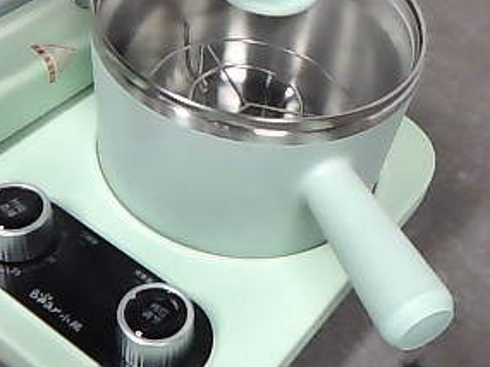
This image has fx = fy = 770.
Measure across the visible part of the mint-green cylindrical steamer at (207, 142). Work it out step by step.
True span ≈ 14.6 cm
Edges: (98, 153), (398, 123)
Span in the image = sqrt((398 - 98)^2 + (153 - 123)^2) = 301 px
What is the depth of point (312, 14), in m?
0.373
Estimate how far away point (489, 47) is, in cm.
61.2
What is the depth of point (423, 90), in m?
0.567
